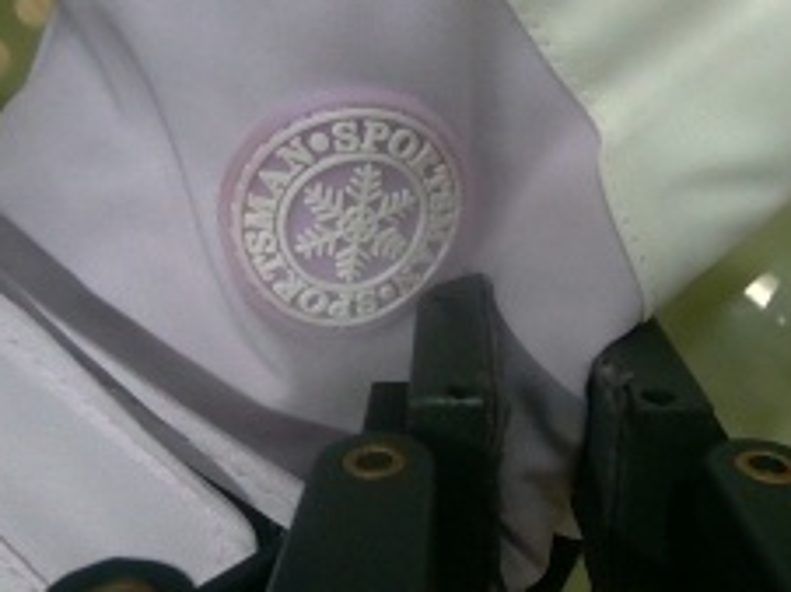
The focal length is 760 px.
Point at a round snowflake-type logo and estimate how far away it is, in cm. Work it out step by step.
Position in the image: (344, 187)
Endpoints: (343, 110), (343, 324)
Size in pixels = 324 - 110 = 214 px
Physical size: about 2.3 cm
Depth = focal length * physical size / size in pixels = 760 * 2.3 / 214 = 8.2 cm
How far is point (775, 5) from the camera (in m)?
0.081
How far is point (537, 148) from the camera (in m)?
0.087
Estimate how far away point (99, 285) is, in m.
0.081
